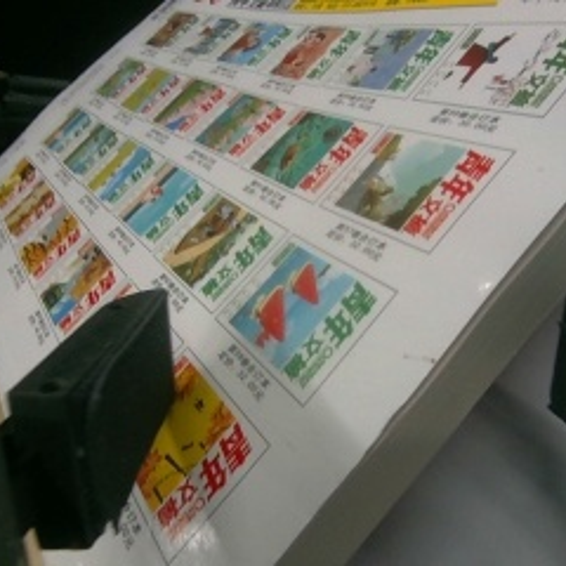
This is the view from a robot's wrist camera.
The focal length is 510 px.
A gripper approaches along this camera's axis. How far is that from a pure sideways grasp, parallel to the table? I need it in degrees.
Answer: Approximately 40°
